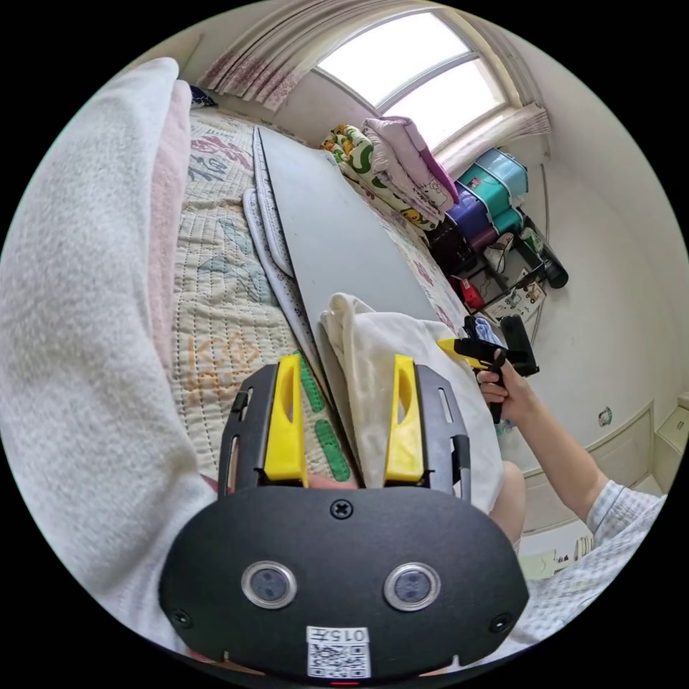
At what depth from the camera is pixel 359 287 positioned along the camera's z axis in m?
0.330

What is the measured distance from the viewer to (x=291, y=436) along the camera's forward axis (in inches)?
2.81

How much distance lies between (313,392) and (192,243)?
230 millimetres

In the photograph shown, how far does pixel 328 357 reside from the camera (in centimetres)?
21.6

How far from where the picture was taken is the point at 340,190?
2.043 ft

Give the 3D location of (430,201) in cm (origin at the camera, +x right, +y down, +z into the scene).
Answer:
(63.1, -112.1, 118.4)

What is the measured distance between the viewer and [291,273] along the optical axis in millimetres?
252

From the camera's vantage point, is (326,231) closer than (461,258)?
Yes

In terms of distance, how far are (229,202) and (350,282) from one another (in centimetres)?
25.4

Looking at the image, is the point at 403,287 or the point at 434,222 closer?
the point at 403,287

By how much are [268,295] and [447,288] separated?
122.3 cm

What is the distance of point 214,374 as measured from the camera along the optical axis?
150 millimetres

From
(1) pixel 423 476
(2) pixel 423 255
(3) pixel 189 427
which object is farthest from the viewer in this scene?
(2) pixel 423 255

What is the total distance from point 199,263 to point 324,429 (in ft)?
0.741

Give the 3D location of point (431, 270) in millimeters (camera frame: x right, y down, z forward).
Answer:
(498, -470, 1055)

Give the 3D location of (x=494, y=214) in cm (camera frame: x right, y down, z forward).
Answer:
(159.4, -147.2, 150.8)

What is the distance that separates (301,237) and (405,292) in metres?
0.292

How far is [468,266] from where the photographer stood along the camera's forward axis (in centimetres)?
214.5

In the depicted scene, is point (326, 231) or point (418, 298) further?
point (418, 298)

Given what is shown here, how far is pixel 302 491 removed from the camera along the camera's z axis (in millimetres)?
49

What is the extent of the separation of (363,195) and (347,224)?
0.805 metres

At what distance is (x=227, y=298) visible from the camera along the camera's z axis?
0.188 m

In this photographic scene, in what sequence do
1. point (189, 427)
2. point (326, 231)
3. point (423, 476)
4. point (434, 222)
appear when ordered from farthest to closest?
point (434, 222) → point (326, 231) → point (189, 427) → point (423, 476)
